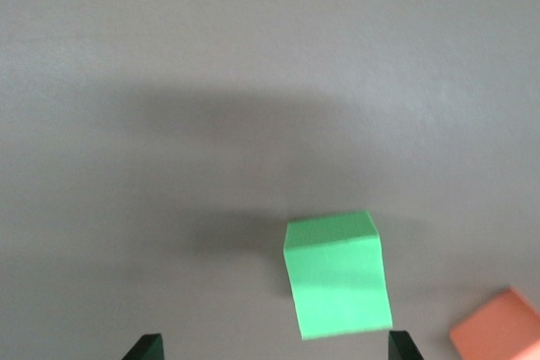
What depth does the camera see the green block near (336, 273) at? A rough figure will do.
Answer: 24 cm.
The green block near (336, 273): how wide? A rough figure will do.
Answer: 6 cm.
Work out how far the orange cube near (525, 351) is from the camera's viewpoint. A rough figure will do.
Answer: 24 cm.
